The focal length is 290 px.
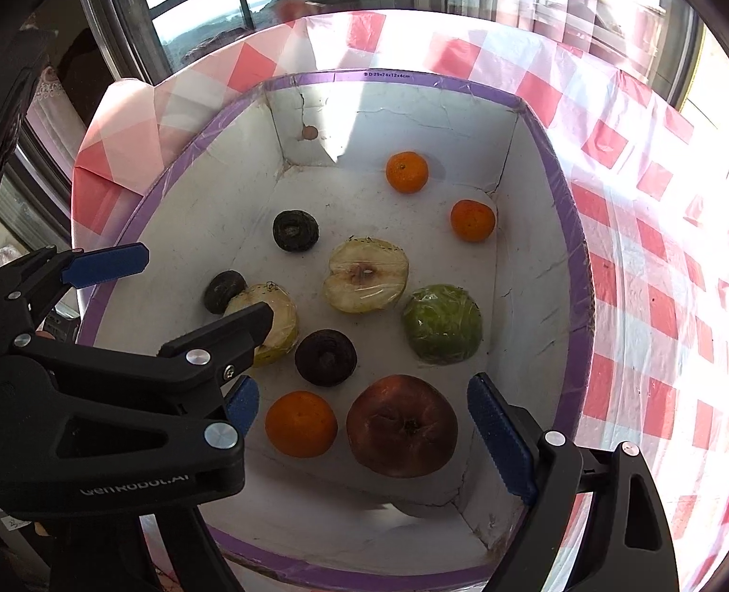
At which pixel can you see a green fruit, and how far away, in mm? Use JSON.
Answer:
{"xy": [442, 324], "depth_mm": 186}

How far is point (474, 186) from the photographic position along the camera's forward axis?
273 millimetres

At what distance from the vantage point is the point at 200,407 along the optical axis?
2.53 inches

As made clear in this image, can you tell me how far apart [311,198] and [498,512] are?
297 millimetres

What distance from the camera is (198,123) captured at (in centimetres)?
18.9

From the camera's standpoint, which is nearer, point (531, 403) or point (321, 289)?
point (531, 403)

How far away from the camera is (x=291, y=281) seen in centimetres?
24.6

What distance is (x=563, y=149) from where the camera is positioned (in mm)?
273

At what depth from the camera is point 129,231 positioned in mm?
145

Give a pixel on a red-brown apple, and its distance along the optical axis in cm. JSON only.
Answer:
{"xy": [403, 425], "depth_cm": 14.0}

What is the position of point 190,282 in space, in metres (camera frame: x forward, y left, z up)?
(0.213, 0.145, 0.011)

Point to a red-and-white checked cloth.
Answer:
[648,271]

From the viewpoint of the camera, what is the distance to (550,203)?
0.463ft

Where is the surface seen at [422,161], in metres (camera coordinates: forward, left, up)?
(0.254, -0.055, 0.127)

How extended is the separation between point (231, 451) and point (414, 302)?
16.4 cm

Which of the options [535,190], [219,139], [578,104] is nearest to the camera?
[535,190]

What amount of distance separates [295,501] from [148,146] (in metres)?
0.255

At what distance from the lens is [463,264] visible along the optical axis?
239mm

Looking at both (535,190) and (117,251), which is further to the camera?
(535,190)

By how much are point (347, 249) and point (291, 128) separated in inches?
6.43
